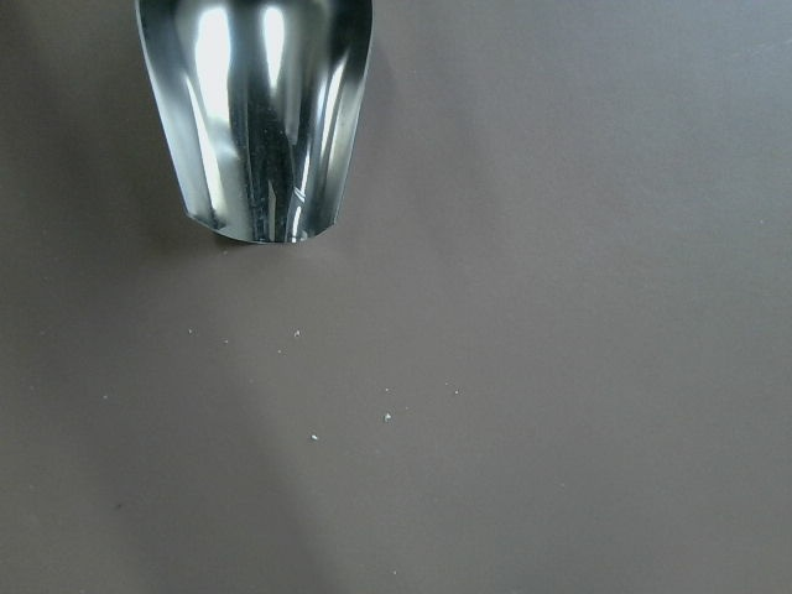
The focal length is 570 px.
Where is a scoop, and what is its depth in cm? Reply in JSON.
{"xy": [260, 79], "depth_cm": 24.9}
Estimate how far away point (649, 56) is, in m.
0.283
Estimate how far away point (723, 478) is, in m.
0.313
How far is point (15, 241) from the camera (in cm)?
27.5
